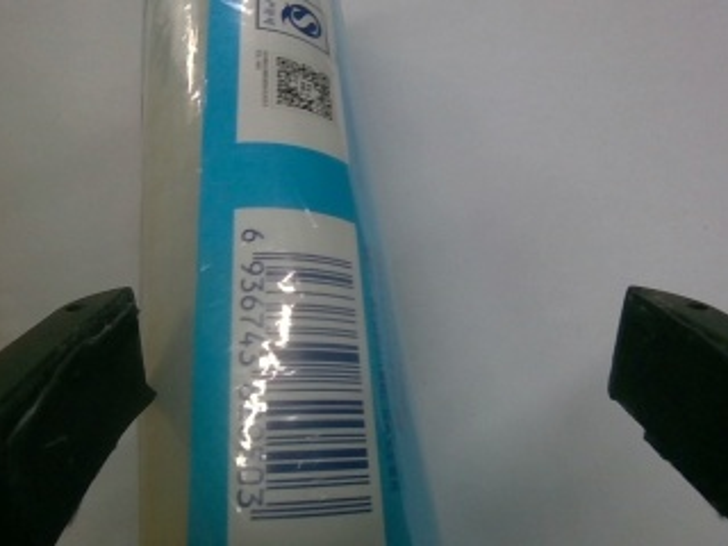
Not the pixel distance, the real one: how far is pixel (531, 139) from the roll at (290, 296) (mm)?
122 millimetres

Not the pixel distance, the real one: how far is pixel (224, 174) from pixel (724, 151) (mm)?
175 millimetres

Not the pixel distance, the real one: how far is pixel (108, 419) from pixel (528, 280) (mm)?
125 millimetres

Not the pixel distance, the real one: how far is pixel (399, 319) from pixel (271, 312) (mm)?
67 millimetres

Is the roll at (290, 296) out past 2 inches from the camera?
Yes

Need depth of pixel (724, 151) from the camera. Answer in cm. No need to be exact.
18 centimetres

